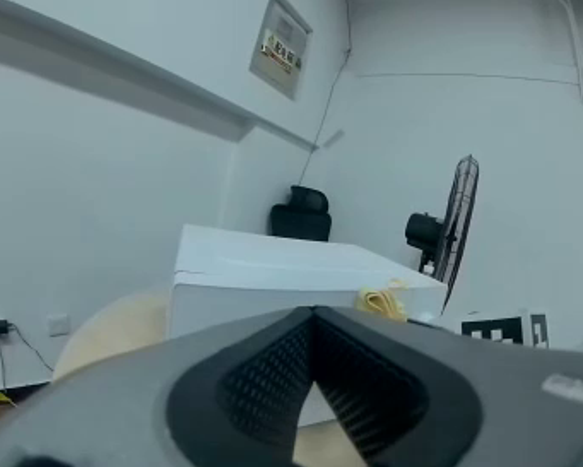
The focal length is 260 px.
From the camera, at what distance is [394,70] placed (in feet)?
5.154

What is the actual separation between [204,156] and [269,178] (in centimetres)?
44.7

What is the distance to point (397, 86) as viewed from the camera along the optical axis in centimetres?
157.0

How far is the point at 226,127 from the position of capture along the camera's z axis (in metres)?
1.307

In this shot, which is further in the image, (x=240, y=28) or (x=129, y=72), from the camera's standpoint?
(x=240, y=28)

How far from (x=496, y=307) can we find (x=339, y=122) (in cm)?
165.4

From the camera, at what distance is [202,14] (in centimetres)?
82.5

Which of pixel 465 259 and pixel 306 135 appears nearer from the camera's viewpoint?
pixel 465 259

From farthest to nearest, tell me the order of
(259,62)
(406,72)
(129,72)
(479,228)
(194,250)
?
1. (406,72)
2. (479,228)
3. (259,62)
4. (129,72)
5. (194,250)

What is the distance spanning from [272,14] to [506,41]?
1.594 m

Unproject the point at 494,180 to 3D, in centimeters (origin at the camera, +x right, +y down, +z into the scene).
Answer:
(123.8, -27.7, 128.7)

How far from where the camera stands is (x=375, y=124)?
168.5 cm

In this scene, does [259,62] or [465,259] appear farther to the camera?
[465,259]

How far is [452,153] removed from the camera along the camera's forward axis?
1.416 meters

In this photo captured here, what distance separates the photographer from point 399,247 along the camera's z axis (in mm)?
1651

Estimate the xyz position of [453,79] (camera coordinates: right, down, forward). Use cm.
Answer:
(110.7, -100.6, 134.9)

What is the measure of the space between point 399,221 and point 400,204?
11.5cm

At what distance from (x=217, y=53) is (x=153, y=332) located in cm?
110.5

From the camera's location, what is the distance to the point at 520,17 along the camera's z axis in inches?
38.98

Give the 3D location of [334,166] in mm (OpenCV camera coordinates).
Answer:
(322, -498, 1871)

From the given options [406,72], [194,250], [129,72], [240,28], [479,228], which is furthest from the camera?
[406,72]

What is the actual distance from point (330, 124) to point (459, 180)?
1.094 meters

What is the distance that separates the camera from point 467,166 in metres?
0.962
